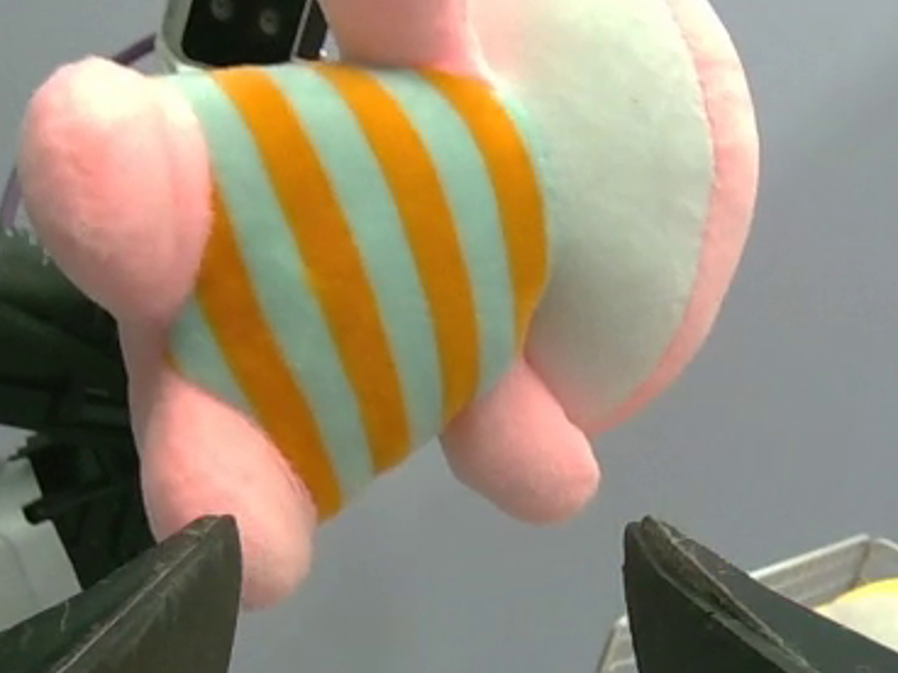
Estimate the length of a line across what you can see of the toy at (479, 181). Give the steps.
Actual size ≈ 13.7 cm
Endpoints: (120, 325), (743, 77)
Apparent size = √((743 - 120)² + (325 - 77)²) = 671 px
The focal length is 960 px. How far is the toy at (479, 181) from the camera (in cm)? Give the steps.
Depth = focal length × actual size / apparent size = 960 × 13.7 / 671 = 19.6 cm
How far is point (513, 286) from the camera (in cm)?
18.8
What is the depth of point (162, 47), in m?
0.34
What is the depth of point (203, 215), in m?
0.16
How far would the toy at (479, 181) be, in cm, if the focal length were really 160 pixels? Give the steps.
Depth = focal length × actual size / apparent size = 160 × 13.7 / 671 = 3.3 cm
